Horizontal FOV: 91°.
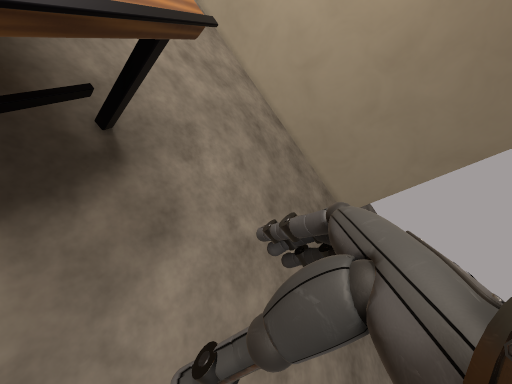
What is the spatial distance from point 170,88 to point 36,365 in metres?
1.679

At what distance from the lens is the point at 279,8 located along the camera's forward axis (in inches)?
96.16

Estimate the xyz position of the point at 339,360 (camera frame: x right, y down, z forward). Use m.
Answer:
(0.648, 1.308, 1.937)

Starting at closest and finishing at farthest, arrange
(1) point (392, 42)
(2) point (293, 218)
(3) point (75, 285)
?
1. (2) point (293, 218)
2. (3) point (75, 285)
3. (1) point (392, 42)

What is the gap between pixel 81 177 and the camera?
1.153m

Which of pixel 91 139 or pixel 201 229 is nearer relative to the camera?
pixel 91 139

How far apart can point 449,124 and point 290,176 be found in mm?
1555

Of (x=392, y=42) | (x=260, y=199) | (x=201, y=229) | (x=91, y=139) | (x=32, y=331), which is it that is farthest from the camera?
(x=392, y=42)

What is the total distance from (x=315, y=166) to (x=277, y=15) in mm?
1643

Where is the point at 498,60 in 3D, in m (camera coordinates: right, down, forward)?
(1.961, -1.064, 2.018)

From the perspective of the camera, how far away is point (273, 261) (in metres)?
1.863

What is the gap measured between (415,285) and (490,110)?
3.017 meters

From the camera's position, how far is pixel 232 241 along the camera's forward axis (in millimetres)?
1654

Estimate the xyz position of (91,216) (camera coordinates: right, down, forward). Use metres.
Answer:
(-0.736, 0.110, 1.116)

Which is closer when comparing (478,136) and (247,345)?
(247,345)

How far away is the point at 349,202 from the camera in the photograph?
3.129 metres

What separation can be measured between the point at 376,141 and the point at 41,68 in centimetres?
275.2

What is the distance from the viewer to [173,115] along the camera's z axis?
174.5 cm

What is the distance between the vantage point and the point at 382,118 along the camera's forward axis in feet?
8.341

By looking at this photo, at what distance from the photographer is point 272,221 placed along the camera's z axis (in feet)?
0.564

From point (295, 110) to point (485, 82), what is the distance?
1.664 meters

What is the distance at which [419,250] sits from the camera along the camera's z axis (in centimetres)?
7.1

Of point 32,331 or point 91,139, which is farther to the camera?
point 91,139
